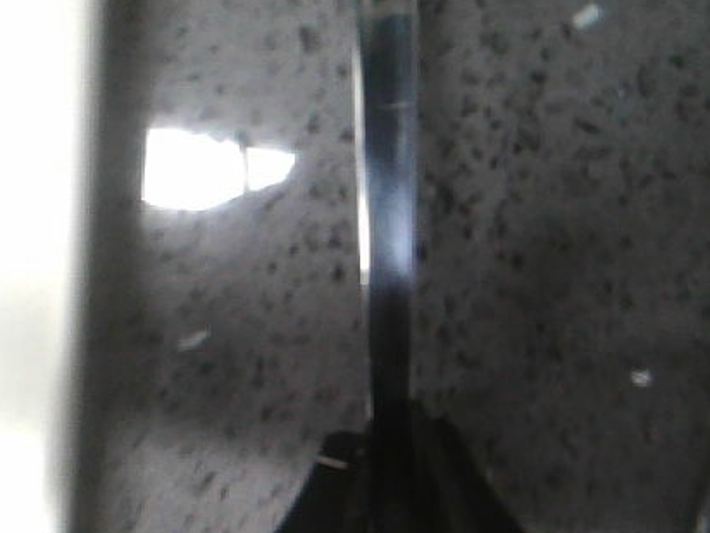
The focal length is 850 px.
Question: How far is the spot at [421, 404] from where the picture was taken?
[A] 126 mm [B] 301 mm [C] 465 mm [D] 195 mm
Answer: A

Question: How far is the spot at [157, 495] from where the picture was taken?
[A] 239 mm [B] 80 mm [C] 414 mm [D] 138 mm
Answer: D

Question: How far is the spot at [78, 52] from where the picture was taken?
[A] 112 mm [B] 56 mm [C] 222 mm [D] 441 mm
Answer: A

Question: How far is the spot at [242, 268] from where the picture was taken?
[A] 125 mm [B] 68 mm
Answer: A

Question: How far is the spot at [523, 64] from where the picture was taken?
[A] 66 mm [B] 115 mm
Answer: B

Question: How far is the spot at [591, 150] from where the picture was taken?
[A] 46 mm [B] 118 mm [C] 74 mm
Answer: B

